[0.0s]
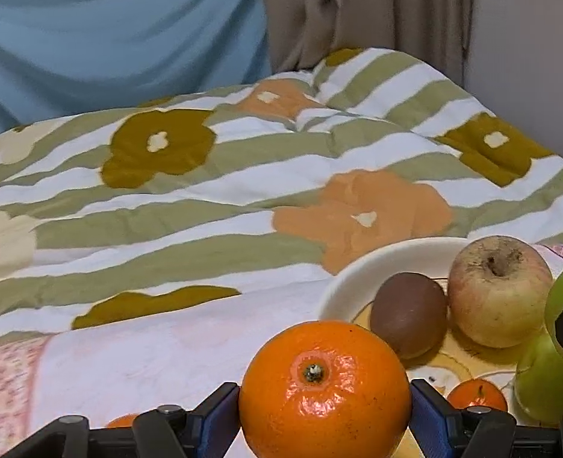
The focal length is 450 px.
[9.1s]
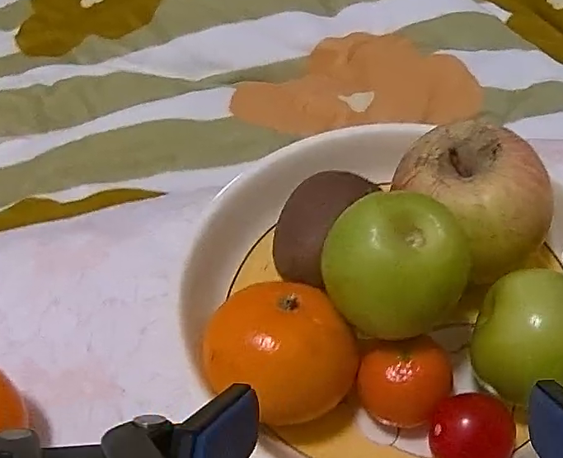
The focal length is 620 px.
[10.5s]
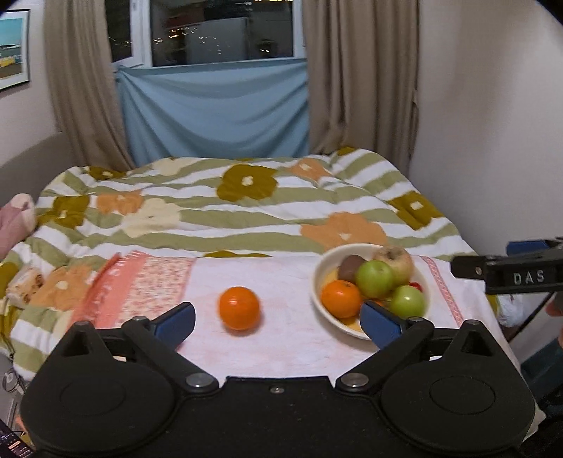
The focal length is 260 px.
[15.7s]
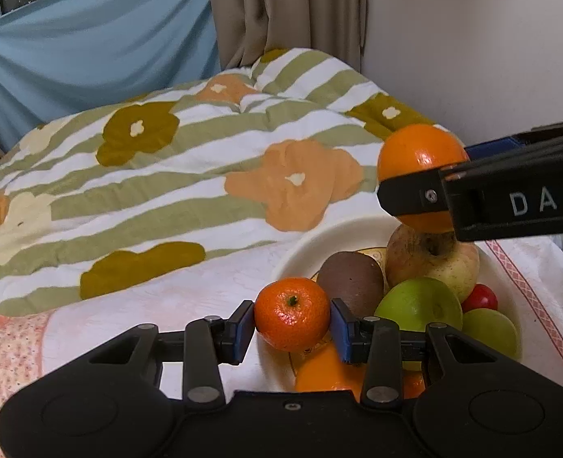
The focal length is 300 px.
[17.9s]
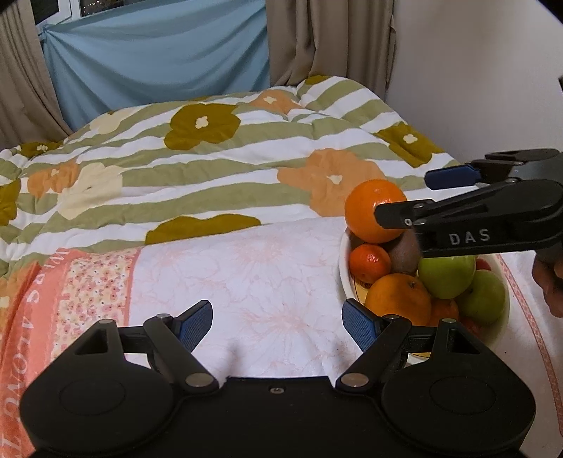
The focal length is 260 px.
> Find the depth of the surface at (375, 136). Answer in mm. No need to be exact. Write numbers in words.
Eight hundred ten millimetres
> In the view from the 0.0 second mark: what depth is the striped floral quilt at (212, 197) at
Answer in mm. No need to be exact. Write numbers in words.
Seven hundred ninety-one millimetres
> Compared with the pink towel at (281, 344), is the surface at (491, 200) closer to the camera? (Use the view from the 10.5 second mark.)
No
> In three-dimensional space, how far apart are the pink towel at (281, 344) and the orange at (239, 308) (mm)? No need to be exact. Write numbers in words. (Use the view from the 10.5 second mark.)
Seventy-seven millimetres
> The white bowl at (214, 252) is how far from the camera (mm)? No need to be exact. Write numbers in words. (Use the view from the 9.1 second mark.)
Two hundred eighty-seven millimetres
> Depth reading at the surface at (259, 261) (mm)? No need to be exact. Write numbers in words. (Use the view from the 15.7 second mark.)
Two hundred seventy-seven millimetres
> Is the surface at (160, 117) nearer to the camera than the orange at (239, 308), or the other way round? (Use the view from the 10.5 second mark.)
The orange at (239, 308)
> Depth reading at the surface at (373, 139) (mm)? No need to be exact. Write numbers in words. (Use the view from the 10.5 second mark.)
One thousand three hundred sixteen millimetres
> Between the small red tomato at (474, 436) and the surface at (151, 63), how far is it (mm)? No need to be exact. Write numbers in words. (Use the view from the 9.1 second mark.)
Six hundred eighty-one millimetres
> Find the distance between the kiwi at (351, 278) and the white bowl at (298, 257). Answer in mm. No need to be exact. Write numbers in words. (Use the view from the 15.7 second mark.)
Forty-five millimetres
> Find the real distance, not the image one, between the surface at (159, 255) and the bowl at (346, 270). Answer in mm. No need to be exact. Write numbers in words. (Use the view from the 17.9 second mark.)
Two hundred three millimetres
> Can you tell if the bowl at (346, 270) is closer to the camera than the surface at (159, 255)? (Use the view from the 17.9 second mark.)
Yes
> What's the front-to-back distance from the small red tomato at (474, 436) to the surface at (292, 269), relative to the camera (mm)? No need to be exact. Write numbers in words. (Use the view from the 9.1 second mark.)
Sixty-six millimetres
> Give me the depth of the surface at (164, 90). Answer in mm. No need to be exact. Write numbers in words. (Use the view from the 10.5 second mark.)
One thousand two hundred seventy-five millimetres
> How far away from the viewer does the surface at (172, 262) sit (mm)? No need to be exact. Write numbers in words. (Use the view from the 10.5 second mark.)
Four hundred eighty-two millimetres
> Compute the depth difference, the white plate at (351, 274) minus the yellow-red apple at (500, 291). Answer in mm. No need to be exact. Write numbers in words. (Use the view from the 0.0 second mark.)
Sixty-five millimetres
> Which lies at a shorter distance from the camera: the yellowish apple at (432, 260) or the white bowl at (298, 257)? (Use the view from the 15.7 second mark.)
The yellowish apple
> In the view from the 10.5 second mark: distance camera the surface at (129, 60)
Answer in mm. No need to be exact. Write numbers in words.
One thousand one hundred ten millimetres
